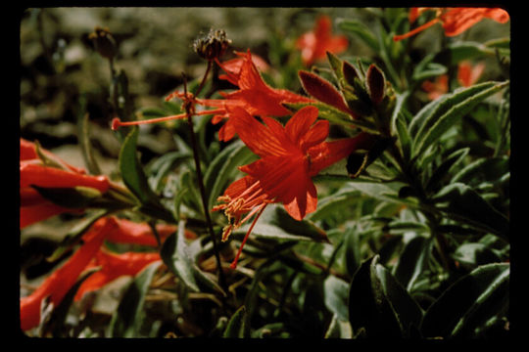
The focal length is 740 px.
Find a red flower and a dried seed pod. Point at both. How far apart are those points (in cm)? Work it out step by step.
Red flower: at (242, 97), depth ≈ 17.8 cm
Dried seed pod: at (212, 44), depth ≈ 17.8 cm
Offset in the image plane ≈ 1.5 cm
Depth offset = 17.8 - 17.8 = 0.0 cm
Straight-line distance = √(offset in the image plane² + depth offset²) = √(1.5² + 0.0²) = 1.5 cm
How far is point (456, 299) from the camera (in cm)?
17.8
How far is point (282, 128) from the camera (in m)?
0.168
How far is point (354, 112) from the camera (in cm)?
17.4
